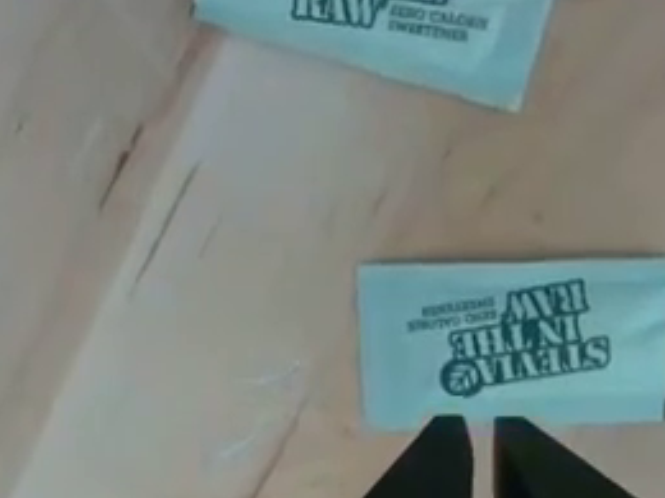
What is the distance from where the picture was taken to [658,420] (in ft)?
0.54

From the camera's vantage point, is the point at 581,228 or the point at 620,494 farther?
the point at 581,228

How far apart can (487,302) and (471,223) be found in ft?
0.05

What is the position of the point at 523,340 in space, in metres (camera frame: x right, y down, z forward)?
(0.038, 0.018, 0.164)

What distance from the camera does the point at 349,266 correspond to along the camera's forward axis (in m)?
0.17

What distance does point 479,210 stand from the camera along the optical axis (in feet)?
0.53

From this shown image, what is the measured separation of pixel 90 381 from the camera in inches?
6.89

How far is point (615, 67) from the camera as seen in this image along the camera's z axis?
155 mm

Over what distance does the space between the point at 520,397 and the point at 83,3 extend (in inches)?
4.44

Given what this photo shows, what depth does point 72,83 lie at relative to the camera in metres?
0.17

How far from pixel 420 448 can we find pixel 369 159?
0.08 metres

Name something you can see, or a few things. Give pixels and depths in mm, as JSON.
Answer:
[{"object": "single packet", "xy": [517, 343], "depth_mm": 164}]

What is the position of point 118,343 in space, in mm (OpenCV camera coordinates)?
(-43, 20, 173)

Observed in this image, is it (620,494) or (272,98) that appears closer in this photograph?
(620,494)

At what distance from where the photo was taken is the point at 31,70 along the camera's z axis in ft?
0.55

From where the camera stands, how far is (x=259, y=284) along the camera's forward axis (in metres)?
0.17

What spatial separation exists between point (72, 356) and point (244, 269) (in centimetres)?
4.0

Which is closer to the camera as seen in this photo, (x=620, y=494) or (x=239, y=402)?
(x=620, y=494)
